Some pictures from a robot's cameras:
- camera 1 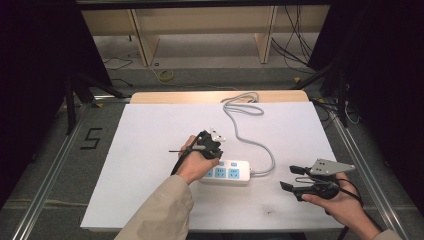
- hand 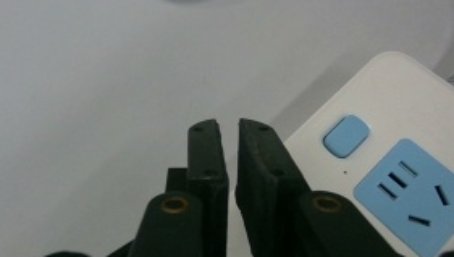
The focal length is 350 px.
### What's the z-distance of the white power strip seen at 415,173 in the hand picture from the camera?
0.141 m

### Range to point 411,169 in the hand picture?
0.142 m

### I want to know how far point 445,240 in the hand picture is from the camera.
0.132 m

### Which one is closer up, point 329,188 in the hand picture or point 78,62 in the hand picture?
point 329,188 in the hand picture

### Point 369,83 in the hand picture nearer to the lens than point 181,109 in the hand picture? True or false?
true

